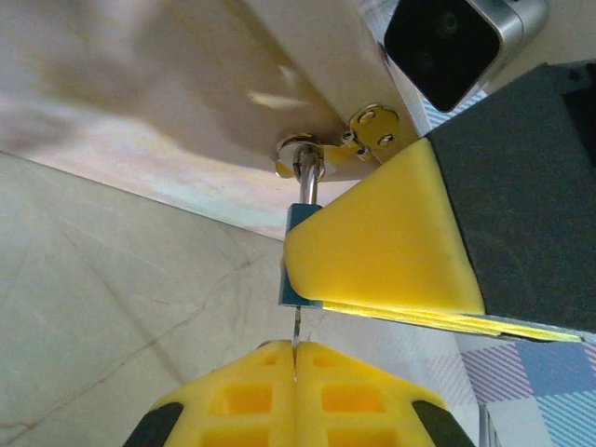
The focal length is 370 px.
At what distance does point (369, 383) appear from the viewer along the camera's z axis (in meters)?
0.071

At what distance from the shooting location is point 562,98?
0.074 meters

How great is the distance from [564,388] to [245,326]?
2.119 feet

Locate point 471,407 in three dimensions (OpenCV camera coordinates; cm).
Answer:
(24.7, 25.2, 49.9)

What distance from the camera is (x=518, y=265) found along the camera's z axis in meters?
0.065

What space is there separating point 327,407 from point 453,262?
1.51 inches

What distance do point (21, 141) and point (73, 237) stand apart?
0.026 m

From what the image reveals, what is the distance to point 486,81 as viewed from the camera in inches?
4.87

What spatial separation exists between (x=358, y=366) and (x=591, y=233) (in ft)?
0.168

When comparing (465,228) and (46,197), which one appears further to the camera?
(46,197)

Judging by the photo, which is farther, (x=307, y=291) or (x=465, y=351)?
(x=465, y=351)

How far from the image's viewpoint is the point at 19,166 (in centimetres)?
9.0

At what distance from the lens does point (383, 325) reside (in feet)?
0.947

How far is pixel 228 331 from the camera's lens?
0.136 metres

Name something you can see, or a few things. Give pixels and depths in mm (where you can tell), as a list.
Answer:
- padlock (291,223)
- key (295,326)
- tin (186,84)
- silvery shackle (306,182): 102 mm

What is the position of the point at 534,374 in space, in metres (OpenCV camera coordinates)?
(0.388, 0.241, 0.581)

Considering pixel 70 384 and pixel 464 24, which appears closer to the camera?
pixel 70 384

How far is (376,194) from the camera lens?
7.2 centimetres
